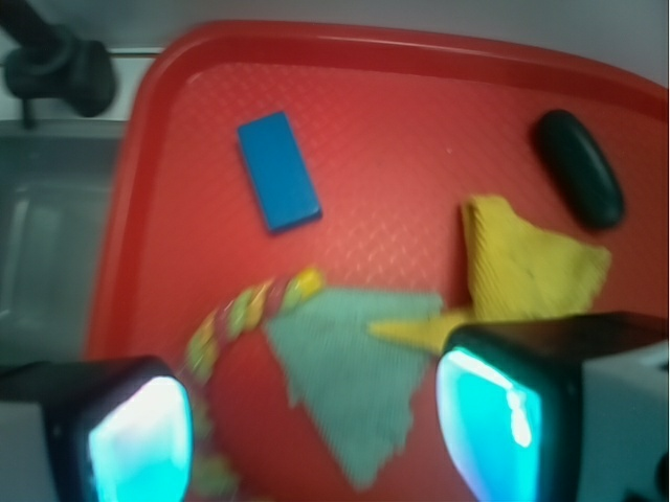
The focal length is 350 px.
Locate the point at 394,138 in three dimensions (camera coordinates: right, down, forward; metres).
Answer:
(0.043, -0.066, 0.192)

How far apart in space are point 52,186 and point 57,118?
0.047m

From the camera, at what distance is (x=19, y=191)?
0.211 meters

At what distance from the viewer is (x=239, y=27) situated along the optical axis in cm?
19.1

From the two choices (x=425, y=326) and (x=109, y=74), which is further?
(x=109, y=74)

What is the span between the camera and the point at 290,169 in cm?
18.0

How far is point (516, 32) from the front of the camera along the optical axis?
0.180 m

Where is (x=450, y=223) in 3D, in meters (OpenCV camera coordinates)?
(0.071, -0.018, 0.185)

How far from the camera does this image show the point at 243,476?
0.170 m

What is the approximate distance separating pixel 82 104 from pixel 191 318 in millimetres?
151

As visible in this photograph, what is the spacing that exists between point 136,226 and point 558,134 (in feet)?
0.755

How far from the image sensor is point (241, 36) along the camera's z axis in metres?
0.189

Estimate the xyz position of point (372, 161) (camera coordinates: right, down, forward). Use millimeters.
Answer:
(30, -52, 191)

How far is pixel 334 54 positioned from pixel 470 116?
0.280 ft

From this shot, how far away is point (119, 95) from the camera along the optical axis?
0.209 meters

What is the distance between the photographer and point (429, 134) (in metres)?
0.192

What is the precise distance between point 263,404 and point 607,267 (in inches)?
7.90

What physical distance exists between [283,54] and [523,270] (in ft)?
0.567

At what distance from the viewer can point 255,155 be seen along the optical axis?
0.183 m
